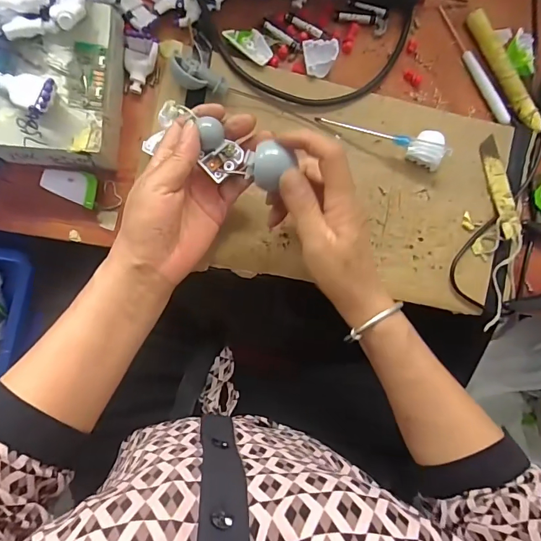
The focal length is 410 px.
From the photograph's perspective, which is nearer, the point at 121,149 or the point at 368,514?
the point at 368,514

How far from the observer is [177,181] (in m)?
0.29

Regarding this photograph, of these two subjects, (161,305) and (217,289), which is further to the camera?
(217,289)

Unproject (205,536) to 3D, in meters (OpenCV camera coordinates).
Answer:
(-0.030, 0.124, 0.190)

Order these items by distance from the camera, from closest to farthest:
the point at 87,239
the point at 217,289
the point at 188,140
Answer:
the point at 188,140 < the point at 87,239 < the point at 217,289

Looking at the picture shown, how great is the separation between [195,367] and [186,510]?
229 millimetres

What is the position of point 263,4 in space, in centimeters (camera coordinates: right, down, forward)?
(-0.7, -25.1, 38.5)

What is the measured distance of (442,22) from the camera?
41.1 centimetres

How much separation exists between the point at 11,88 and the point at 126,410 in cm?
28.2

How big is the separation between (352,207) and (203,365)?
0.25 metres

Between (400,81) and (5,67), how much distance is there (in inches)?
13.49

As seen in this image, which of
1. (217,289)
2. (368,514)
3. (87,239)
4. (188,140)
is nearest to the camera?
(368,514)

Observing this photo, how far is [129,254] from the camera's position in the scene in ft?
0.95

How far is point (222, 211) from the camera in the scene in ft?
1.10

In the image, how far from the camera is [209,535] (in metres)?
0.19

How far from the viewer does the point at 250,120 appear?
0.30 m

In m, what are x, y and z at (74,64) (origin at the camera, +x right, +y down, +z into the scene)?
(-0.153, -0.160, 0.318)

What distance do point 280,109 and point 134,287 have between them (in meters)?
0.21

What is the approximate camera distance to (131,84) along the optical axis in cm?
36.6

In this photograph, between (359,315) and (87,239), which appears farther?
(87,239)

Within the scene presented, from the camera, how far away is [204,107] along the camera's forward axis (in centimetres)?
30.6

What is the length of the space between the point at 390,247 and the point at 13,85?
338mm

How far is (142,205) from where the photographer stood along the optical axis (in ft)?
0.93
